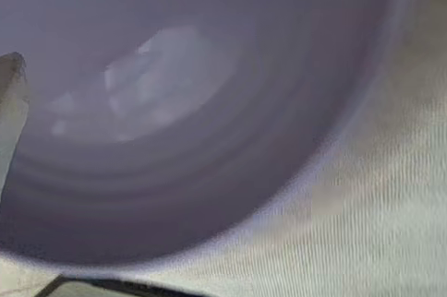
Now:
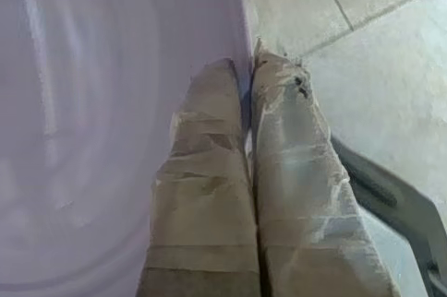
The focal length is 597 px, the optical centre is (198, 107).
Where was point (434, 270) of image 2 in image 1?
out of view
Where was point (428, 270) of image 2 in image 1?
out of view
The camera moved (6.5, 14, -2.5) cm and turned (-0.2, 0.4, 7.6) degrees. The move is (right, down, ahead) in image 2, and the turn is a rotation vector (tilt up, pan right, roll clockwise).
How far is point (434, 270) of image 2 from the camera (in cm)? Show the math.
Match in image 1: out of view, so can't triangulate
Depth by eye ≈ 46.3 cm
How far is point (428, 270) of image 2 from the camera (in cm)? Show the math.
Match in image 1: out of view, so can't triangulate
Depth by eye ≈ 46.1 cm
